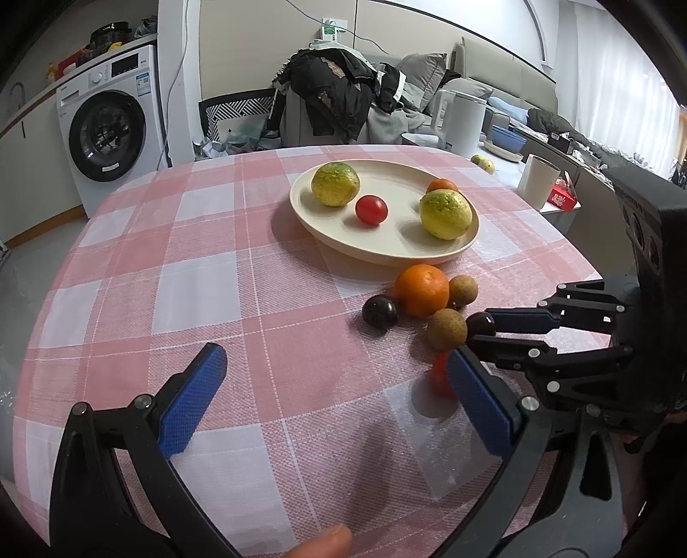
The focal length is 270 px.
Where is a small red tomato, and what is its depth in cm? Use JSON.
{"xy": [372, 209], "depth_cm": 25.4}
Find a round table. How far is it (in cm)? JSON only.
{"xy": [172, 275], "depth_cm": 21.2}
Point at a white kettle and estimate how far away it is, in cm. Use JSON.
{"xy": [464, 120], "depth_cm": 69.5}
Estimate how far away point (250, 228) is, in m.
0.27
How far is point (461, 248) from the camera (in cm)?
21.4
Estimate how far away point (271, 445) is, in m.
0.12
